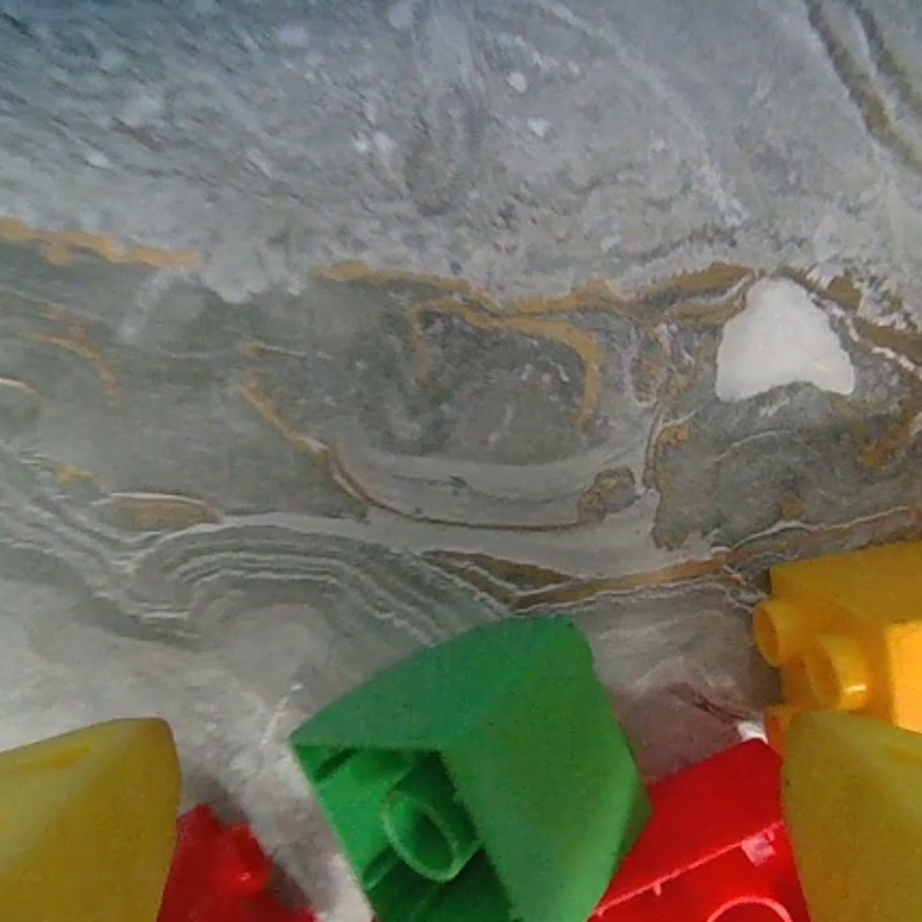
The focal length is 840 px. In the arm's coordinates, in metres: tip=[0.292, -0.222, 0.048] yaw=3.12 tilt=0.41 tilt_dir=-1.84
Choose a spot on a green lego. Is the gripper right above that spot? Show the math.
Green lego: at (477, 779)
Where the gripper would land: (473, 752)
Error right in the image: about 0.000 m
Error up in the image: about -0.003 m
Image right, in the arm's axes = (cos(yaw), sin(yaw)) = (cos(3.12), sin(3.12)) = (-1.000, 0.022)
Image up, in the arm's axes = (-sin(yaw), cos(yaw)) = (-0.022, -1.000)
Move = error right * image right + error up * image up = 0.000 * (-1.000, 0.022) + (-0.003) * (-0.022, -1.000) = (0.000, 0.003) m
Goal = tip + move = (0.292, -0.222) + (0.000, 0.003) = (0.292, -0.219) m
Length of the move = sqrt(0.000^2 + 0.003^2) = 0.003 m
Lined up (within 0.02 m)? 0.003 < 0.02, so yes
